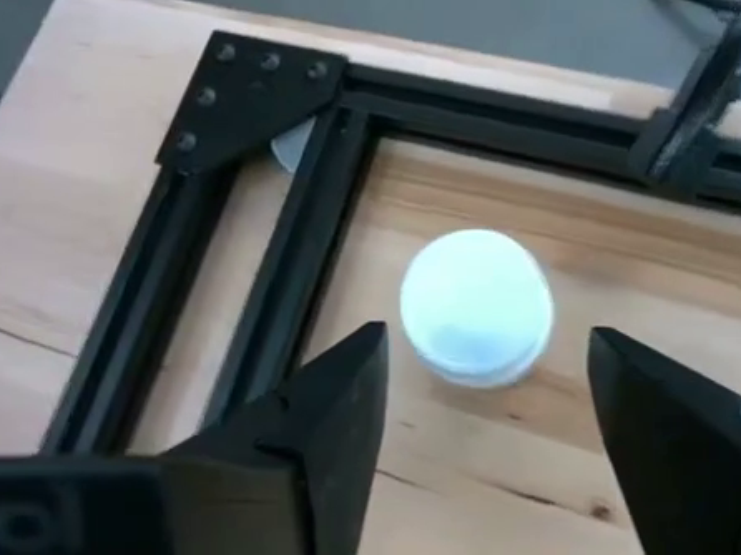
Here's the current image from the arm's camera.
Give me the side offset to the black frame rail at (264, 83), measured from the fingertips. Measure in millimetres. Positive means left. 82
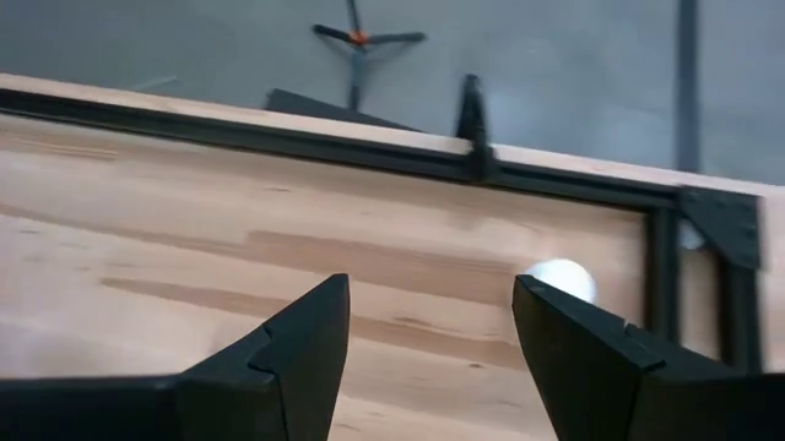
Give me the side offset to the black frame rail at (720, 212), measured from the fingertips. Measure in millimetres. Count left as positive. -241
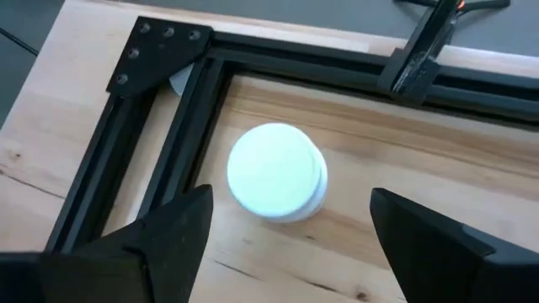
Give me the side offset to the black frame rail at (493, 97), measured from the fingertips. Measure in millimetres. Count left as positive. -108
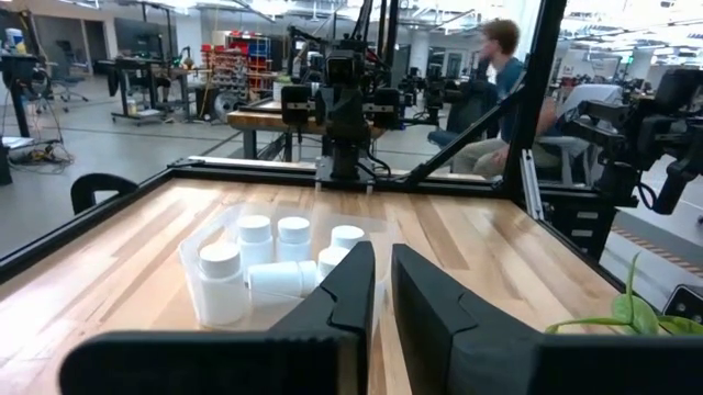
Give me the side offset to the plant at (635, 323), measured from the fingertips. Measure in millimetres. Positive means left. -291
